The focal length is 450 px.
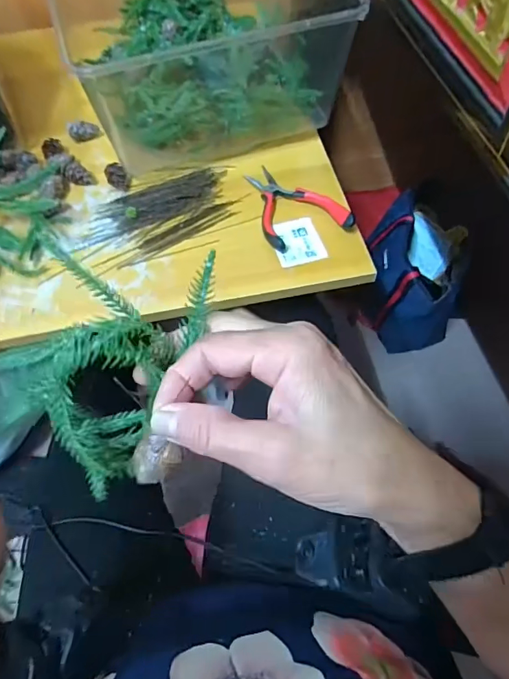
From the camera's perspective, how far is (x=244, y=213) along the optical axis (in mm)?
504

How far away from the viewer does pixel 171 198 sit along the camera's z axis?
510mm

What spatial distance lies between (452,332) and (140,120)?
0.791 m

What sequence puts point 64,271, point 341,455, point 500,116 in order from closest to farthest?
point 341,455, point 500,116, point 64,271

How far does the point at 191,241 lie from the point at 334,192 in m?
0.173

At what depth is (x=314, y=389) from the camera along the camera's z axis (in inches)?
7.15

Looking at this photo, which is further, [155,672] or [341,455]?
[155,672]

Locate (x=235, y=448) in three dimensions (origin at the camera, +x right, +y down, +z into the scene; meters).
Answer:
(-0.008, 0.044, 0.183)

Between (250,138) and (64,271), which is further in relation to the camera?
(250,138)

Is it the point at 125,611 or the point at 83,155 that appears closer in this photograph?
the point at 125,611

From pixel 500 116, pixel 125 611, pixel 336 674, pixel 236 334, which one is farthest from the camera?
pixel 125 611

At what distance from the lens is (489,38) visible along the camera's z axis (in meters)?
0.313

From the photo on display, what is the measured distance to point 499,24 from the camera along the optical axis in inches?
11.83

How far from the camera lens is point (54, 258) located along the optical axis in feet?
1.574

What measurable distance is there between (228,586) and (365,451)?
0.275m

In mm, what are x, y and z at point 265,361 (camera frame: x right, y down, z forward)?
(5, 9, 191)

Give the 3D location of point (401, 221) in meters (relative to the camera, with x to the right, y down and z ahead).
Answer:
(0.277, -0.222, 0.851)

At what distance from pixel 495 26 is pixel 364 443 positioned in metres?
0.305

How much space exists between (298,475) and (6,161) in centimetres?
54.4

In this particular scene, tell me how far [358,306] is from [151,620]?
2.588ft

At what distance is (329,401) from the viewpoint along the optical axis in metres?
0.182

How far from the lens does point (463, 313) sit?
41.43 inches

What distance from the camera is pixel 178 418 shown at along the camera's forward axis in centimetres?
19.5
